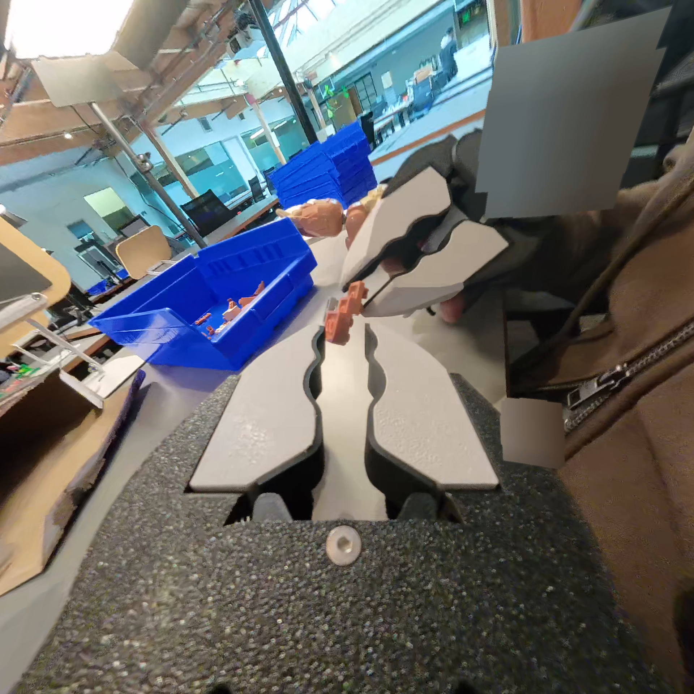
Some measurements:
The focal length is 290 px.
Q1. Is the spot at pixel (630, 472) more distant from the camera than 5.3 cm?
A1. Yes.

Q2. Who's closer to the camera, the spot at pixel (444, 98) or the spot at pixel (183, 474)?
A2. The spot at pixel (183, 474).

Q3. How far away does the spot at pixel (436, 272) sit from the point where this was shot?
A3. 15.5 cm.

